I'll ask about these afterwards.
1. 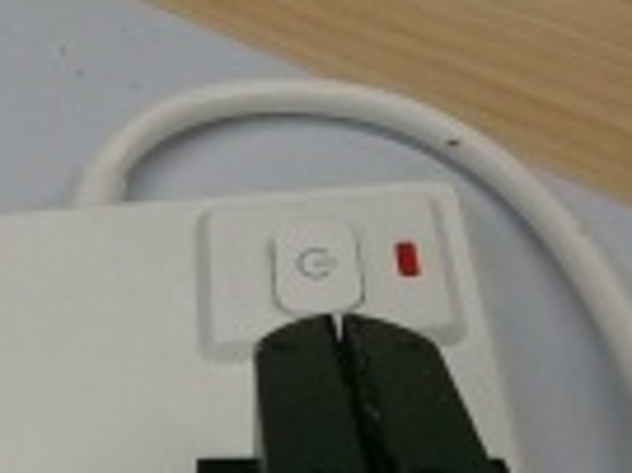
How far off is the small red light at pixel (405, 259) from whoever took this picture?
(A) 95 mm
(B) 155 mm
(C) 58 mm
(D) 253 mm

(B)

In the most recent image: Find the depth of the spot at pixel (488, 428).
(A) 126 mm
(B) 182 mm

(A)

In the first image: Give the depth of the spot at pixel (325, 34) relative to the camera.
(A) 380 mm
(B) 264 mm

(B)

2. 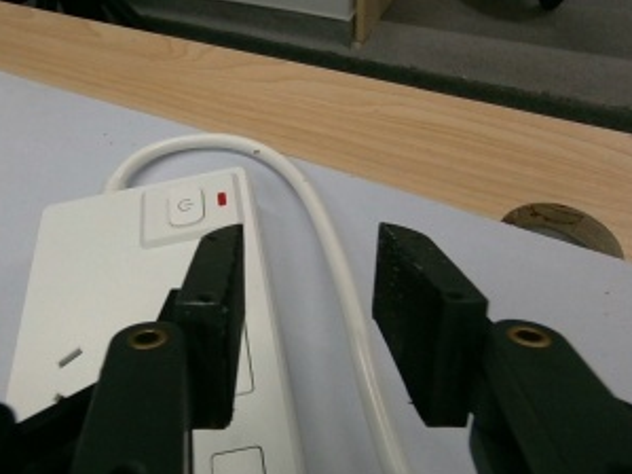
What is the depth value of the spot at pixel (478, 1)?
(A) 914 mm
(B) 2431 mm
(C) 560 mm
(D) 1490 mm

(D)

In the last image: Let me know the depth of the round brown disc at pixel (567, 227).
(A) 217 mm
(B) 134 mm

(A)

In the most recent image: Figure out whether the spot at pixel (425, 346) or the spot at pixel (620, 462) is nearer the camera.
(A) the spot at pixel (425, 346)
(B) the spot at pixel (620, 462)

(B)

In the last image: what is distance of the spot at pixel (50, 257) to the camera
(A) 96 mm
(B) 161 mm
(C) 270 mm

(B)

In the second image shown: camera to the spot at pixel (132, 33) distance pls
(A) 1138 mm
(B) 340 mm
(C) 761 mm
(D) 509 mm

(B)

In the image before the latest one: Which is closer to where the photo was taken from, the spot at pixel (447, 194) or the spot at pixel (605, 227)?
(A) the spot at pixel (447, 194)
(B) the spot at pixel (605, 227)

(A)

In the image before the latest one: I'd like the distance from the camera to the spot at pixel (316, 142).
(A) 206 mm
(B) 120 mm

(A)

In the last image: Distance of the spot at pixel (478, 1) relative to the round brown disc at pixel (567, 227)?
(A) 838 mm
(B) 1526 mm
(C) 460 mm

(B)

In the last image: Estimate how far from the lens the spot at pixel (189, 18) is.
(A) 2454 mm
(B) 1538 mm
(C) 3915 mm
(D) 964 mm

(B)

